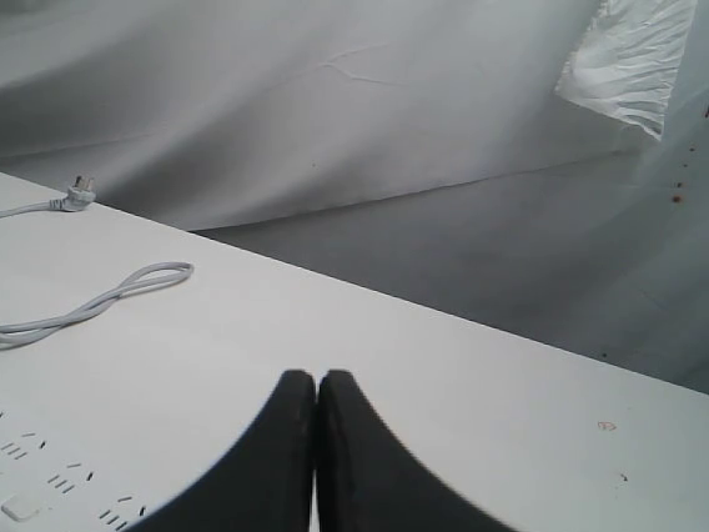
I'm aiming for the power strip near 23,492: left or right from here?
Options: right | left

left

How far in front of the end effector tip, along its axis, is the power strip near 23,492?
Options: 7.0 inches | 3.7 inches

7.0 inches

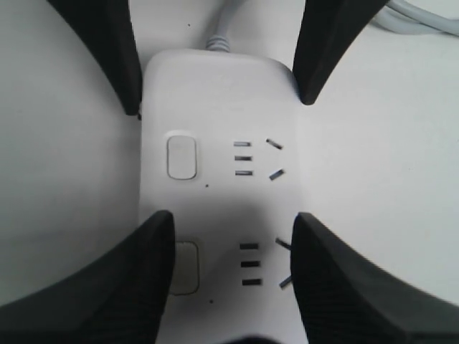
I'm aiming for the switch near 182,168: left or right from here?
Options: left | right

left

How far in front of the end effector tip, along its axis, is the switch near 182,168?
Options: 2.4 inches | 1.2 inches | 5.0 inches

1.2 inches

